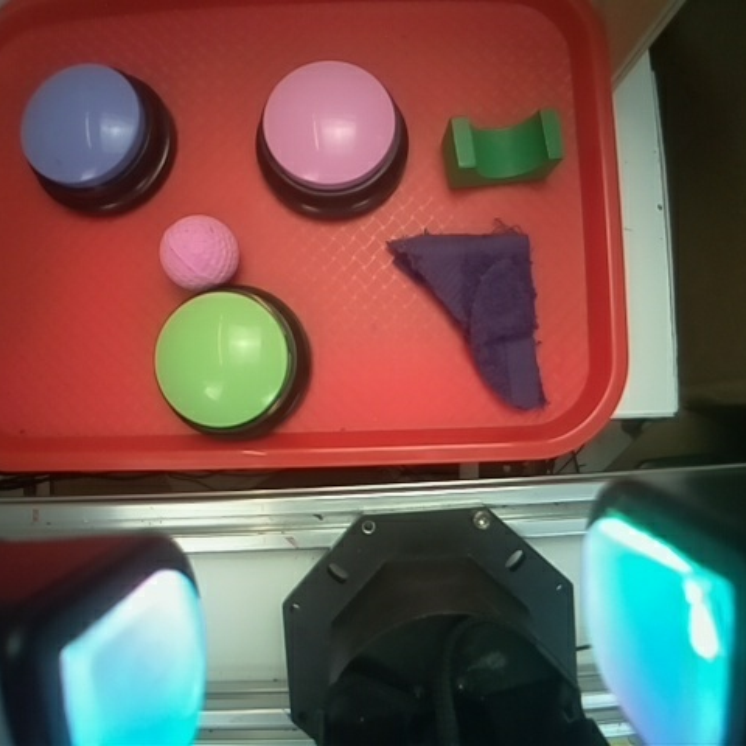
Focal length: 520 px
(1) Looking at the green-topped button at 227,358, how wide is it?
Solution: roughly 3.0 inches
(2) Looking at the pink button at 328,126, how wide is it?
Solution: roughly 2.8 inches
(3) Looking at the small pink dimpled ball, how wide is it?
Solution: roughly 1.6 inches
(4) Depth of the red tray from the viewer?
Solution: Looks like 11.4 inches.
